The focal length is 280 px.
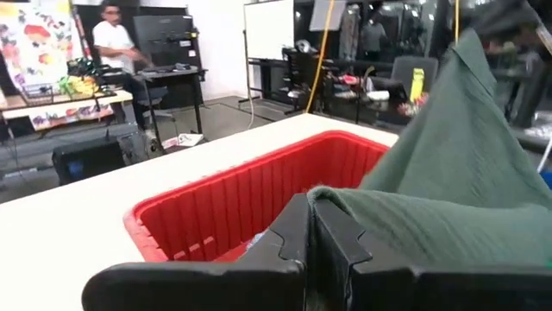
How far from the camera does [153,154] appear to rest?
3261 mm

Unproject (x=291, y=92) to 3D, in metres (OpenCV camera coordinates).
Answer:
(0.137, -0.673, 2.826)

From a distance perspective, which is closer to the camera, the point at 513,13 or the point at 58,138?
the point at 513,13

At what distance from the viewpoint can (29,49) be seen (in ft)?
12.695

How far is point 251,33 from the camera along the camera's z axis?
493.9cm

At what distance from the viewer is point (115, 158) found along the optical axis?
8.085ft

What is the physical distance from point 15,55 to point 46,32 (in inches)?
19.75

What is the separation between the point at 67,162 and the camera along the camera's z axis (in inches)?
88.56

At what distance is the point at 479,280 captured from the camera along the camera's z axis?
0.034 metres

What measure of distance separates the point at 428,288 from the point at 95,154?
2808 mm

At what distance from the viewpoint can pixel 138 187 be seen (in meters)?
0.922

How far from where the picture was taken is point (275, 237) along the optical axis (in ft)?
0.227

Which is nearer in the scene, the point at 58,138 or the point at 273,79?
the point at 58,138

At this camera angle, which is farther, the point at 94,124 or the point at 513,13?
the point at 94,124

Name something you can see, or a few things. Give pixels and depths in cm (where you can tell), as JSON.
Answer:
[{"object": "person", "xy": [112, 39], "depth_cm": 351.9}, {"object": "green garment", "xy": [350, 206]}]

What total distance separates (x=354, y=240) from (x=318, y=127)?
1413 millimetres

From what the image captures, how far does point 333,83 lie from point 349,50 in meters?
1.550

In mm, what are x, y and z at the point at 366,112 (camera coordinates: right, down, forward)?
(784, -406, 2469)
